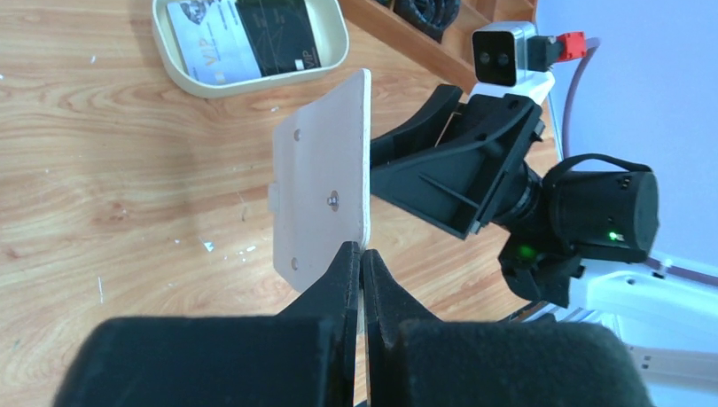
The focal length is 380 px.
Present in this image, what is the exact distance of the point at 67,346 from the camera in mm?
315

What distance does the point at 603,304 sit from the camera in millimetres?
327

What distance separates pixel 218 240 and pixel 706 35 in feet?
2.43

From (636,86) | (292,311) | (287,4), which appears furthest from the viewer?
(636,86)

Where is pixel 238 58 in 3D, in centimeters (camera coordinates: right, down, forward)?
(-12.3, -14.7, 39.1)

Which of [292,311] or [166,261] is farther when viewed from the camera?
[166,261]

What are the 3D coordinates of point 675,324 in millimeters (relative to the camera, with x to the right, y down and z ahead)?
(252, 96, 297)

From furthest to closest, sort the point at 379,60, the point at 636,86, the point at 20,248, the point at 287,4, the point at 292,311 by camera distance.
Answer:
the point at 636,86 → the point at 379,60 → the point at 287,4 → the point at 20,248 → the point at 292,311

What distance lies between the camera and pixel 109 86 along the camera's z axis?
1.118 ft

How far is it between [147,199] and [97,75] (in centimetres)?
11.6

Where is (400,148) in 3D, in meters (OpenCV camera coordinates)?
(0.030, -0.039, 0.273)

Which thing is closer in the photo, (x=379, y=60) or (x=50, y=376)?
(x=50, y=376)

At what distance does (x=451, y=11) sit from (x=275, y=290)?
0.40m

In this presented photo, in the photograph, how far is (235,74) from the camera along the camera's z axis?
0.39 meters

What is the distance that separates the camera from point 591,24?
2.222 ft

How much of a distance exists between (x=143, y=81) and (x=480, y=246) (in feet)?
1.57

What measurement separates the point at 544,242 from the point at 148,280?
0.36 metres

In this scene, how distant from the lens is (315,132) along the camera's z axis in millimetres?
182

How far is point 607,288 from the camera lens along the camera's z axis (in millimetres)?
316

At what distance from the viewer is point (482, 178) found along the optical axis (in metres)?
0.25

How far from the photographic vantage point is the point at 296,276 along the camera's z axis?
8.05 inches

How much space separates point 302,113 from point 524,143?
14.8 cm

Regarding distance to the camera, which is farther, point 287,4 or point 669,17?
point 669,17
